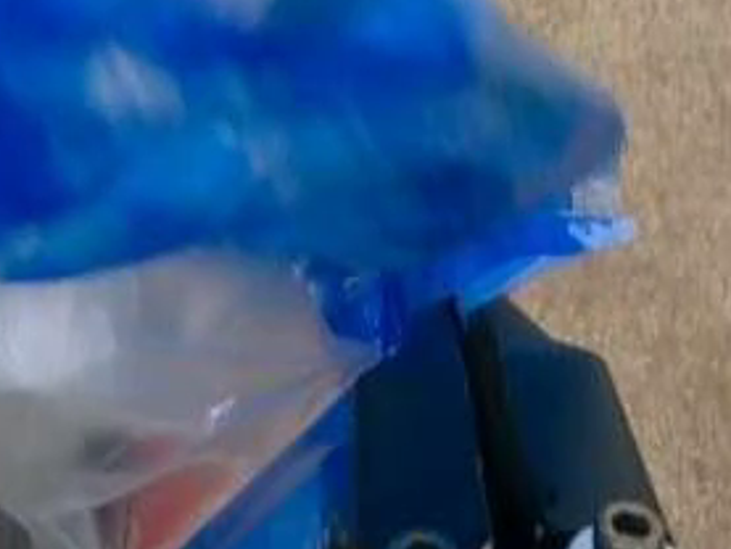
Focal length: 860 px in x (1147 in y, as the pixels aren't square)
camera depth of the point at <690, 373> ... 13in.
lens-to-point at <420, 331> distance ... 5in.
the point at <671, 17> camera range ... 16in.
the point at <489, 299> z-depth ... 5in.
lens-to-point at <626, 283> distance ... 13in.
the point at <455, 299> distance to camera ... 5in.
